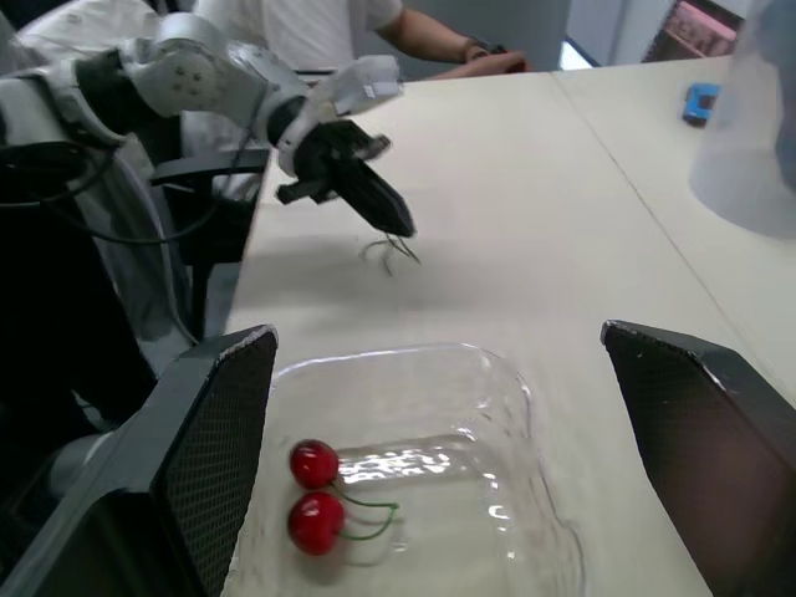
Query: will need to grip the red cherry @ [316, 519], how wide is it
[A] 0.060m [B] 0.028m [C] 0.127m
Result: B
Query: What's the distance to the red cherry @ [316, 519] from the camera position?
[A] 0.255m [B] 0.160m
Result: A
